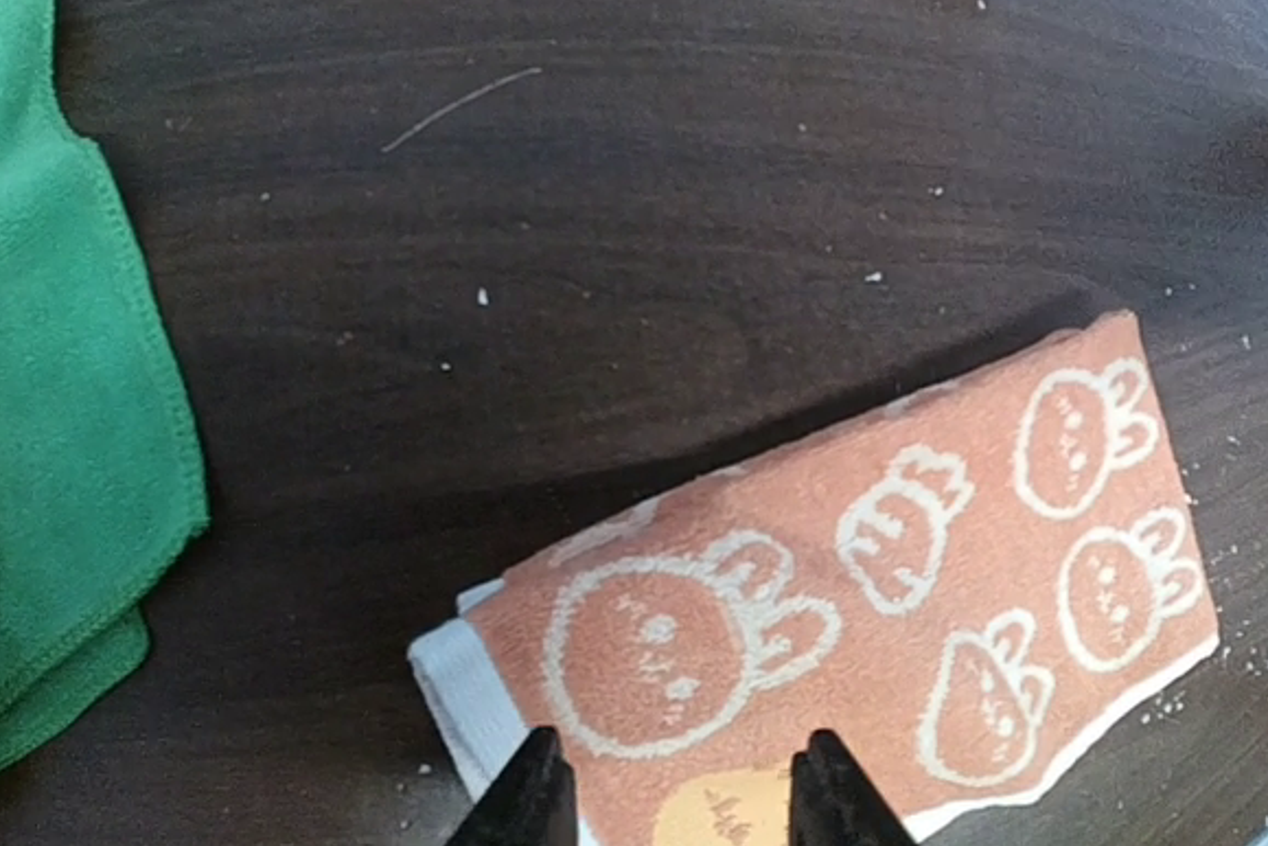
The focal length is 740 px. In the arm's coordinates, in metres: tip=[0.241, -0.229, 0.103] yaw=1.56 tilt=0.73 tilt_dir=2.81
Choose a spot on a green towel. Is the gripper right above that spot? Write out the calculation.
Green towel: pixel (79, 474)
Spot straight below the gripper: (609, 698)
Error right in the picture ≈ -0.138 m
Error up in the picture ≈ 0.042 m
Picture right, in the arm's axes = (cos(yaw), sin(yaw)) = (cos(1.56), sin(1.56)) = (0.011, 1.000)
Picture up, in the arm's axes = (-sin(yaw), cos(yaw)) = (-1.000, 0.011)
Move = error right * picture right + error up * picture up = -0.138 * (0.011, 1.000) + 0.042 * (-1.000, 0.011) = (-0.044, -0.138) m
Target = tip + move = (0.241, -0.229) + (-0.044, -0.138) = (0.197, -0.367) m
Length of the move = sqrt((-0.044)^2 + (-0.138)^2) = 0.145 m
Lined up (within 0.02 m)? 0.145 >= 0.02, so no
